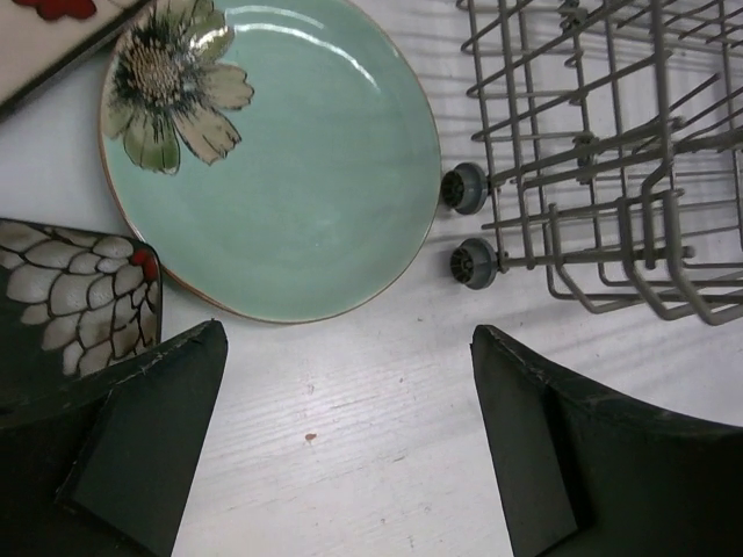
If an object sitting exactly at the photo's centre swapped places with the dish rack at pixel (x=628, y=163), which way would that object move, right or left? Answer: right
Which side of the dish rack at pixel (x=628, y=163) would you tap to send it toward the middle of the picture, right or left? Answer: right
